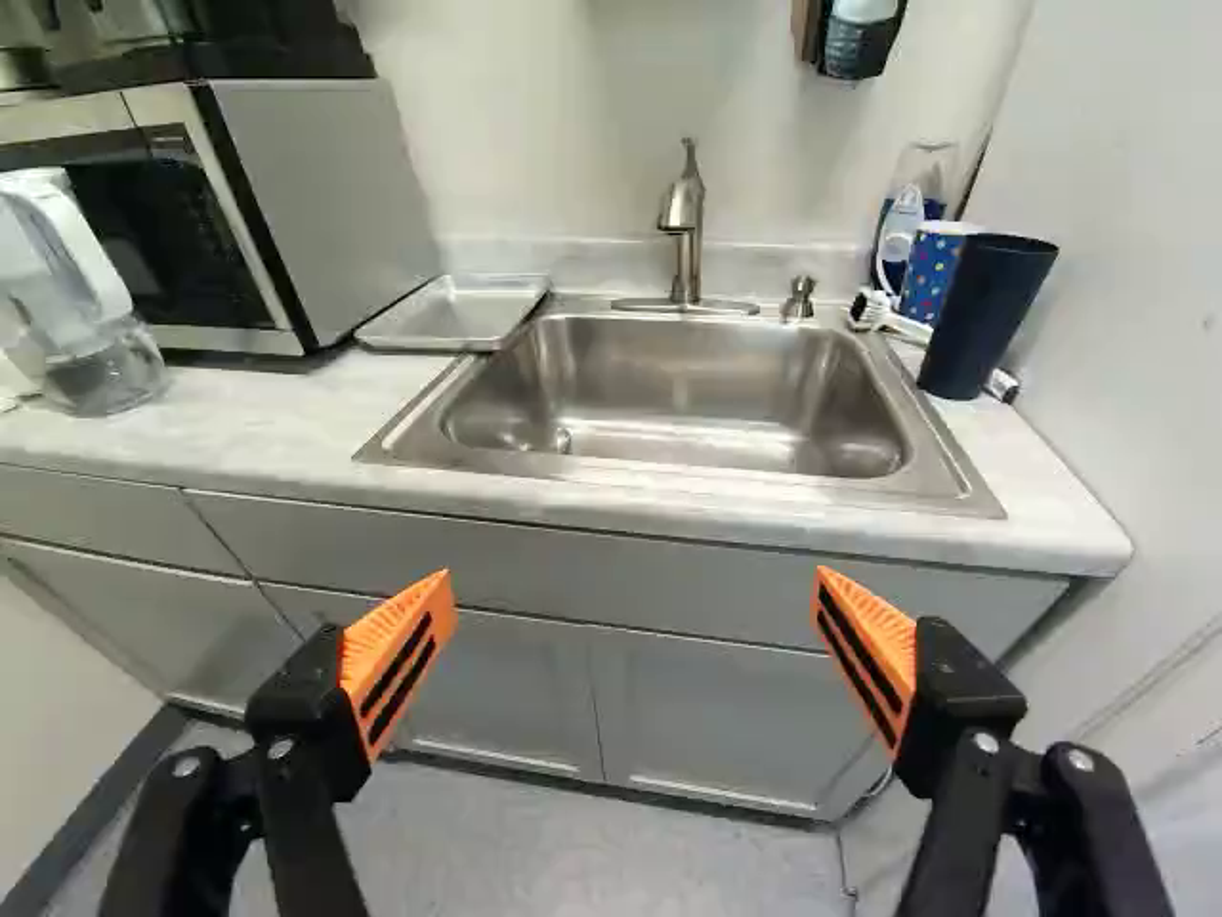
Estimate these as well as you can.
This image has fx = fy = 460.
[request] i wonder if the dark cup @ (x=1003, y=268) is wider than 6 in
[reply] no
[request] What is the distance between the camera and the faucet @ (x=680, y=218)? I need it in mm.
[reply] 529 mm
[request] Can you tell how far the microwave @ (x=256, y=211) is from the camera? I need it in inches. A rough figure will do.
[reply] 20 in
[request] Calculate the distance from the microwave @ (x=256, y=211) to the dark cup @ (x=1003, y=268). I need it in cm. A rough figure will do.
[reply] 80 cm
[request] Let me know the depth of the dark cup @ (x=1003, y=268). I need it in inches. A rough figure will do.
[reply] 18 in
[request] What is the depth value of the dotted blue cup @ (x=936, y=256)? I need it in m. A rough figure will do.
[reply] 0.63 m
